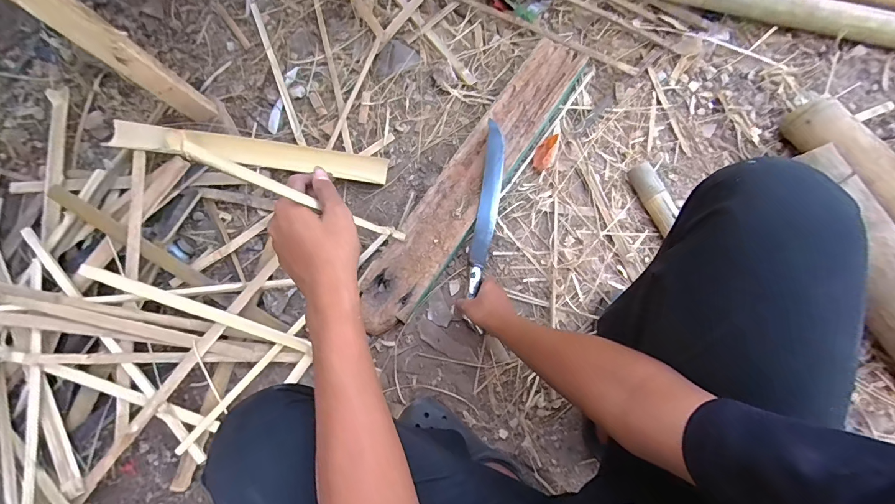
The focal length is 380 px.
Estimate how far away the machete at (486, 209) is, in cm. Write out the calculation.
Edge pixels: (498, 126), (474, 298)
Physical size ~ 32.7 cm
Size in pixels = sqrt((498 - 474)**2 + (298 - 126)**2) = 174 px
Depth = focal length * physical size / size in pixels = 380 * 32.7 / 174 = 71.4 cm
